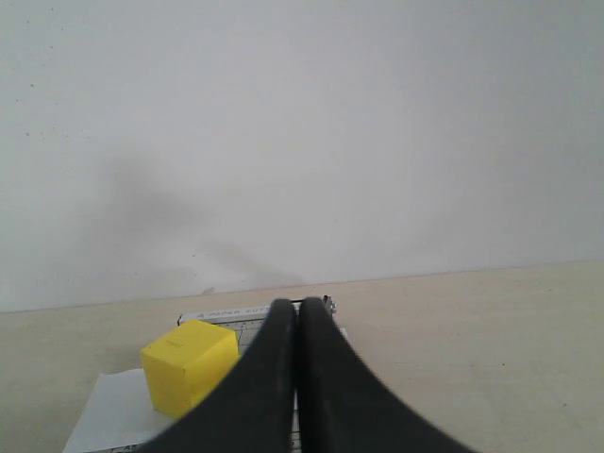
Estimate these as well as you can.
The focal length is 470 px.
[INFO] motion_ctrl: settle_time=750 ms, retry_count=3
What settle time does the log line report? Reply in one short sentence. The settle time is 750 ms.
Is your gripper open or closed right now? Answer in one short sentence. My gripper looks closed.
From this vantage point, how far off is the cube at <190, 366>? about 38.9 centimeters
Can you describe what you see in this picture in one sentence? A yellow block rests on a flat white and grey object on a light wooden surface in front of a plain pale wall, with my dark gripper in the foreground.
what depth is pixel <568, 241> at about 66.4 centimeters
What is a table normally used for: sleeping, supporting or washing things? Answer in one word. Supporting
